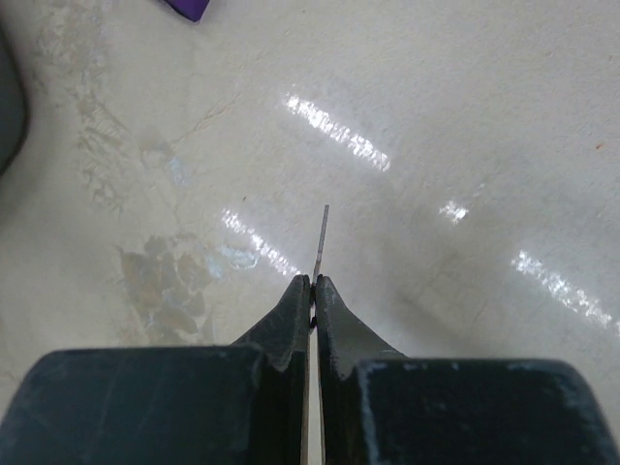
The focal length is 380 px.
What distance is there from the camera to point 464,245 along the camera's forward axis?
190 mm

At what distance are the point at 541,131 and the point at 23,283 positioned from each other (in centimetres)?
39.5

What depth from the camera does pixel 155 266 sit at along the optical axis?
266mm

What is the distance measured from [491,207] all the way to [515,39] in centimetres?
8.2

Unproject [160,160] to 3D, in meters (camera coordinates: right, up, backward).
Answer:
(-0.109, 0.054, -0.264)

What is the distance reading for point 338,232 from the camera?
21.5 centimetres

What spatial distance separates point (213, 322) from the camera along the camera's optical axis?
0.248m

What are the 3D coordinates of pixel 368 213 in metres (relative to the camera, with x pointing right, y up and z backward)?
(0.028, 0.014, -0.209)

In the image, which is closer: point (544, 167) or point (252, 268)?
point (544, 167)

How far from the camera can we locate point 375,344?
82mm

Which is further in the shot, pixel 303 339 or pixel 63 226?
pixel 63 226

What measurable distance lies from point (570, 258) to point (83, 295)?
32.4cm

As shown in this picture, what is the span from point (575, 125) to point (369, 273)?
12.0 centimetres

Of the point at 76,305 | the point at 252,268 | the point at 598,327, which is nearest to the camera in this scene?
the point at 598,327

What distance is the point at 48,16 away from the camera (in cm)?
30.7

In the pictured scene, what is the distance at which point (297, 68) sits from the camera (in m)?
0.224

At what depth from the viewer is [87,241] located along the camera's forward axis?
292 millimetres
